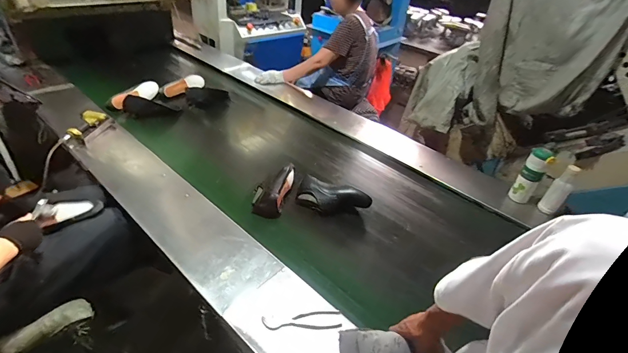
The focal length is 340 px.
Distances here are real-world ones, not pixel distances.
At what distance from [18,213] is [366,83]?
1.964 meters

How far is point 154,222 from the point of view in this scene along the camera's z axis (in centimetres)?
102.1

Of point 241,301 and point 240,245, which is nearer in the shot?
point 241,301

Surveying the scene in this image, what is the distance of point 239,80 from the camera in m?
2.052

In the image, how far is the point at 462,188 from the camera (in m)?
1.403

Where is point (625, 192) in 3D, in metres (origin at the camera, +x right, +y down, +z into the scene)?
(1.186, 0.060, 1.288)

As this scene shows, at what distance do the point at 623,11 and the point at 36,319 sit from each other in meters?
2.355

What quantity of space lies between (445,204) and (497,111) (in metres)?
0.626

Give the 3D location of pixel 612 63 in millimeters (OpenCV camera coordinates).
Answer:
(1266, -480, 1436)

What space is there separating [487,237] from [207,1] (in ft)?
7.118

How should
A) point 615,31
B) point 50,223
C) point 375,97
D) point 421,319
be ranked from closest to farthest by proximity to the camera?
point 421,319
point 50,223
point 615,31
point 375,97

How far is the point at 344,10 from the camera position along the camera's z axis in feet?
6.666

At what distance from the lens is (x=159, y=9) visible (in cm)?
239.2

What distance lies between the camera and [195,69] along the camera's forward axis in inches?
82.78

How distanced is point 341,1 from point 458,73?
78.5cm

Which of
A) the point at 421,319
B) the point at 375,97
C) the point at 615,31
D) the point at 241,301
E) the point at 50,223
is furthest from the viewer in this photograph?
the point at 375,97

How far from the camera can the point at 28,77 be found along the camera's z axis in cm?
172.5

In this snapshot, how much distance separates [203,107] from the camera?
5.996 ft

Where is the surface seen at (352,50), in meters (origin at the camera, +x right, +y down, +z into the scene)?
(0.229, -0.748, 2.006)

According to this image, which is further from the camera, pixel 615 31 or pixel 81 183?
pixel 81 183

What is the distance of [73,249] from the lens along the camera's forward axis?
3.522ft

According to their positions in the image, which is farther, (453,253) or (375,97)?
(375,97)

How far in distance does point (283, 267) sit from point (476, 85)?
1396mm
